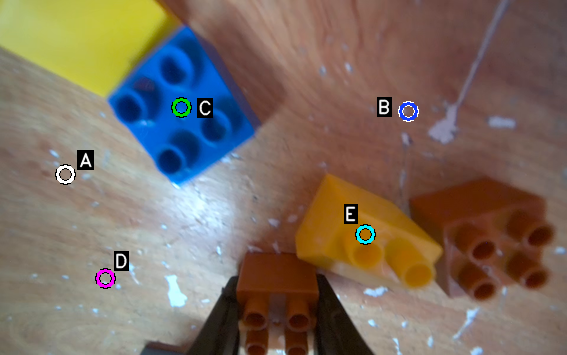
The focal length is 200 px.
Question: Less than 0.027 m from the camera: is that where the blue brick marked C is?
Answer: No

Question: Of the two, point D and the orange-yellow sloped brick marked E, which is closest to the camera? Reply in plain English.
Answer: In the comparison between point D and the orange-yellow sloped brick marked E, the closer to the camera is the orange-yellow sloped brick marked E.

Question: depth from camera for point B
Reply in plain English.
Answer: From where the picture was taken, point B is about 0.073 m away.

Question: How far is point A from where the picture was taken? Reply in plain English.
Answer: Looking through the camera, point A is about 0.085 m away.

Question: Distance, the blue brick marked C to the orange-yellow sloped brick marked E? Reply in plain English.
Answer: Straight-line distance, the blue brick marked C to the orange-yellow sloped brick marked E: 0.059 m.

